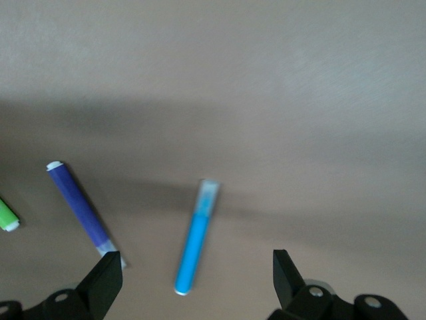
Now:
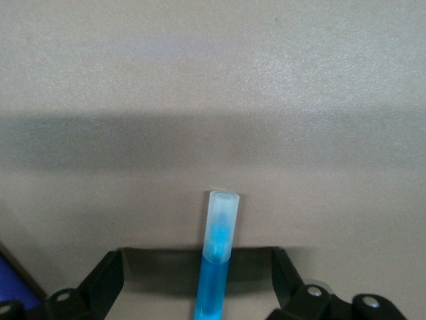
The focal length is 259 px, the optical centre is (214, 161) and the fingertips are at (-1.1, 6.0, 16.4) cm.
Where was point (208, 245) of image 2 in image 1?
[197, 208]
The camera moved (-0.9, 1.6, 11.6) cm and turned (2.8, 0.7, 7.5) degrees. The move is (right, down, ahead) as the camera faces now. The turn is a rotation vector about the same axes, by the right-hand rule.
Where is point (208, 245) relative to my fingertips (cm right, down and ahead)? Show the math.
Same point in image 1: (197, 208)
Lens distortion: small
Corrected for the turn = (197, 208) rotated by (-2.8, -0.7, -7.5) degrees = (201, 223)
Shift in y = 223 - 245 = -22 px
Pixels from centre = 223 - 161 = 62 px
Depth = (focal length · move down - pixels from centre · move ahead) / shift = (259 · 1.6 - 62 · 11.6) / (-22) = (414.4 - 719.2) / (-22) = -304.8 / (-22) = 13.9 cm
Right of the camera = (x - centre x) · depth / focal length = (208 - 214) · 13.9 / 259 = -0.3 cm
Down from the camera = (y - centre y) · depth / focal length = (245 - 161) · 13.9 / 259 = 4.5 cm
From the fingertips = (right, down, depth) - fingertips = (-0.3, 4.5, 13.9) - (-1.1, 6.0, 16.4) = (0.8, -1.5, -2.5) cm
Between the fingers? maybe
